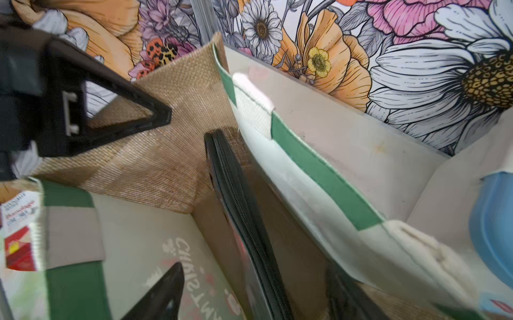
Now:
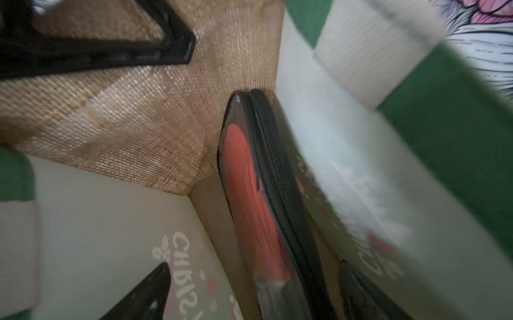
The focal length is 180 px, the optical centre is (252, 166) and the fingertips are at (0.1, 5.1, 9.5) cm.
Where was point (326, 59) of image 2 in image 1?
[243, 115]
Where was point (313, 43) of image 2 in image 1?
[236, 106]
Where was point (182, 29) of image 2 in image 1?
[162, 107]
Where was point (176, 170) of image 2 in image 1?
[177, 193]
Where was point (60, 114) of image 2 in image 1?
[100, 165]
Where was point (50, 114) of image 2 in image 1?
[95, 166]
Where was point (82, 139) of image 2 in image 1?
[111, 178]
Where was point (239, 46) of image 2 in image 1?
[204, 105]
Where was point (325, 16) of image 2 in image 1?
[235, 96]
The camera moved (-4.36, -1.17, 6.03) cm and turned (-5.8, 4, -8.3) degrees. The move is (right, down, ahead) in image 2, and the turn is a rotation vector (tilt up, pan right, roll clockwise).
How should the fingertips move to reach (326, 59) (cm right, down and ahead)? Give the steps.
Same point in image 1: (243, 115)
Lens distortion: small
With the camera's turn undone = (243, 115) rotated by (5.8, -4, 8.3) degrees = (239, 93)
Disparity in x = 239 - 326 = -87 px
Pixels from centre = 239 - 252 = -13 px
Depth = (focal length * move right - pixels from centre * move ahead) / disparity = (180 * (-4.36) - (-13) * 6.03) / (-87) = (-784.8 - (-78.39)) / (-87) = -706.41 / (-87) = 8.1 cm
Right of the camera: about 3.4 cm
Down from the camera: about -4.6 cm
From the fingertips = (right, down, depth) - fingertips = (3.4, -4.6, 8.1) - (0.1, 5.1, 9.5) = (3.3, -9.7, -1.4) cm
Between the fingers? no
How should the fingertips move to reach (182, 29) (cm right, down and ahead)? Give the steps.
Same point in image 1: (162, 107)
Lens distortion: small
With the camera's turn undone = (162, 107) rotated by (5.8, -4, 8.3) degrees = (153, 69)
Disparity in y = 69 - 29 = 40 px
Pixels from centre = 69 - 166 = -97 px
Depth = (focal length * move down - pixels from centre * move ahead) / disparity = (180 * (-1.17) - (-97) * 6.03) / 40 = (-210.6 - (-584.91)) / 40 = 374.31 / 40 = 9.4 cm
Right of the camera: about -3.6 cm
Down from the camera: about -6.7 cm
From the fingertips = (right, down, depth) - fingertips = (-3.6, -6.7, 9.4) - (0.1, 5.1, 9.5) = (-3.7, -11.8, -0.1) cm
Between the fingers? no
